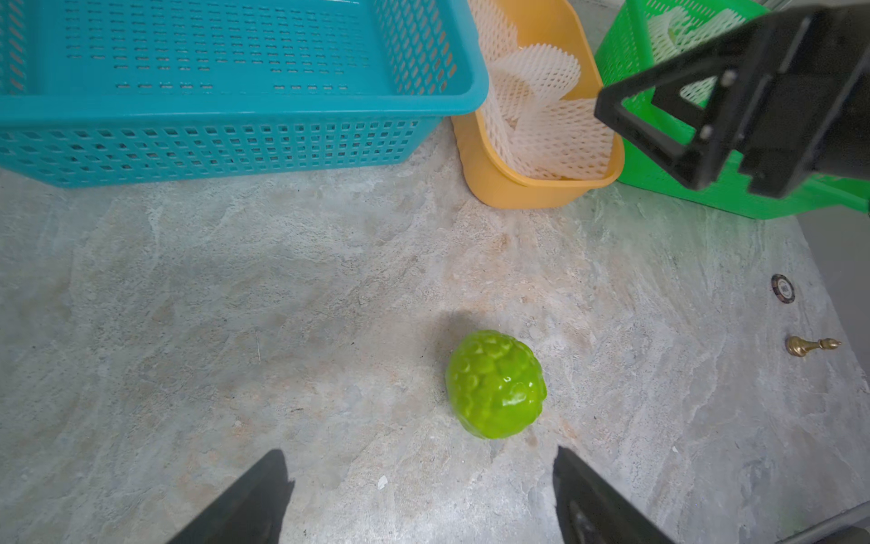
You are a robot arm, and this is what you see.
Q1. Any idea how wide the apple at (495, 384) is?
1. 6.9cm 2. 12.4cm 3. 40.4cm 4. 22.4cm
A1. 1

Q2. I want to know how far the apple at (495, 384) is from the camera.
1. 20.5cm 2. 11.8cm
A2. 1

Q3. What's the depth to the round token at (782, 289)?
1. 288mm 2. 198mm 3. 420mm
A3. 3

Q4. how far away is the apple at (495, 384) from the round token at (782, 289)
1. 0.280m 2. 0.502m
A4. 2

